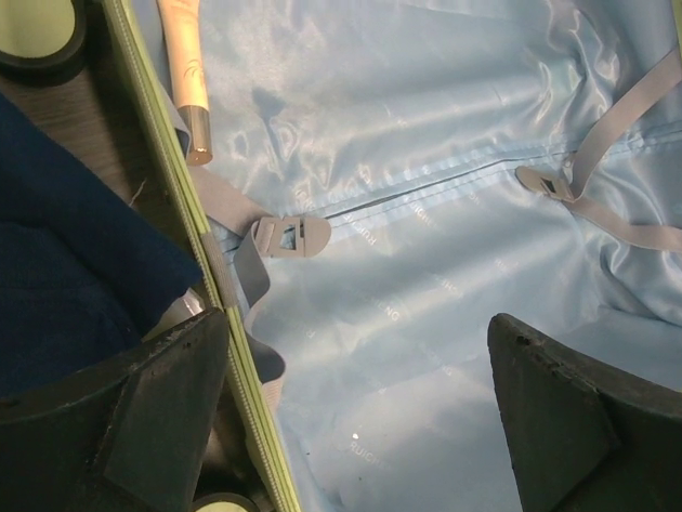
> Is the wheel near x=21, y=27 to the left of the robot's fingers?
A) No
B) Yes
B
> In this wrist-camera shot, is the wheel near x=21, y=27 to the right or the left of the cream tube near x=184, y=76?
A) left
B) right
A
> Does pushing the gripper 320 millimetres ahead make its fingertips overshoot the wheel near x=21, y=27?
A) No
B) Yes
B
